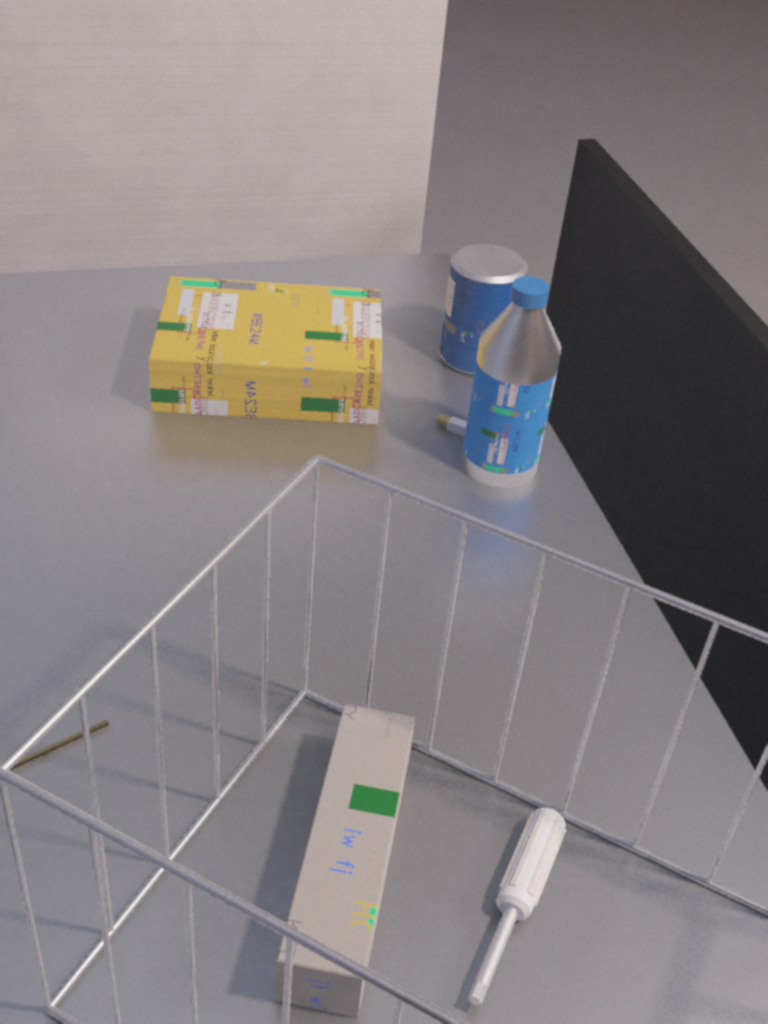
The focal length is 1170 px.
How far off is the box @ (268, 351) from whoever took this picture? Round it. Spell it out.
one hundred six centimetres
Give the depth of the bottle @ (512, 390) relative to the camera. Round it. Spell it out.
ninety-seven centimetres
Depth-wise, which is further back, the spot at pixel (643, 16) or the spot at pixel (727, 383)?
the spot at pixel (643, 16)
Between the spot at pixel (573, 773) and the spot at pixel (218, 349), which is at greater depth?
the spot at pixel (218, 349)
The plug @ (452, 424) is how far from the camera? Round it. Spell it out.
one hundred eight centimetres
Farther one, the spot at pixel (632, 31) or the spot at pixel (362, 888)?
the spot at pixel (632, 31)
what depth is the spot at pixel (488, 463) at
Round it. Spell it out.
one hundred two centimetres
